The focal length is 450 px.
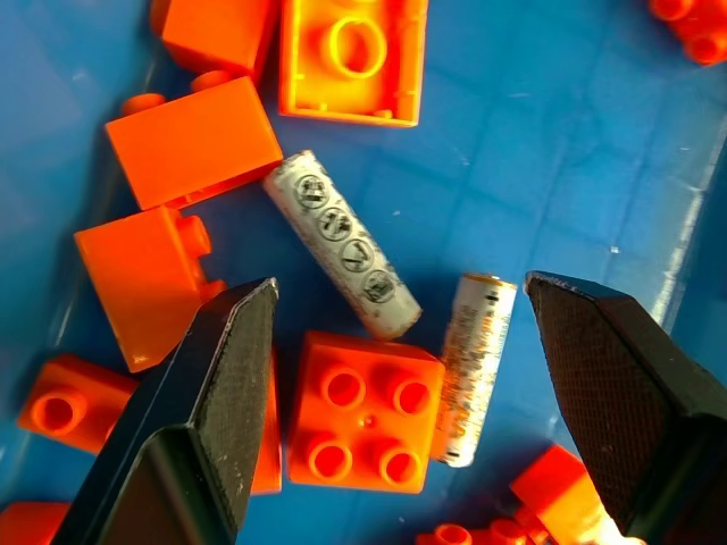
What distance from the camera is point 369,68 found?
0.327ft

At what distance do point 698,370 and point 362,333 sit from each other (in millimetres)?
73

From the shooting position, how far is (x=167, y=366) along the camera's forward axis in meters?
0.067

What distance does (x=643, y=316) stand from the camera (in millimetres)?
73

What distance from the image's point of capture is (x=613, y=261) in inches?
5.33

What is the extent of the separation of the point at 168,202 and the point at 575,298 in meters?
0.083

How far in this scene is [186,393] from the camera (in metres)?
0.061

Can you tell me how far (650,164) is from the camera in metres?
0.136

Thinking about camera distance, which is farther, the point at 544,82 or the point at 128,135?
the point at 544,82

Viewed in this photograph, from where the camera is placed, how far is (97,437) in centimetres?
9.3

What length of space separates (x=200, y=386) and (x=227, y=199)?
2.40 inches

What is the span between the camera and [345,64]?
3.99 inches

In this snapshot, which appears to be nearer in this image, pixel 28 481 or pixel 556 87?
pixel 28 481

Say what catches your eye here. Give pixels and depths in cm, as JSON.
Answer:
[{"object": "batteries", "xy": [343, 259], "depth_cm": 10.4}, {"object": "orange brick", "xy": [364, 418], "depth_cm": 10.1}]

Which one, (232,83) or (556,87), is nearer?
(232,83)

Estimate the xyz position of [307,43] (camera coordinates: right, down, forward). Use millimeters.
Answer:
(-11, -51, 99)

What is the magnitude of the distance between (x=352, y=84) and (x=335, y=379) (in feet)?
0.220

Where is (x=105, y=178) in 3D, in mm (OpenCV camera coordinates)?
(-58, -21, 102)
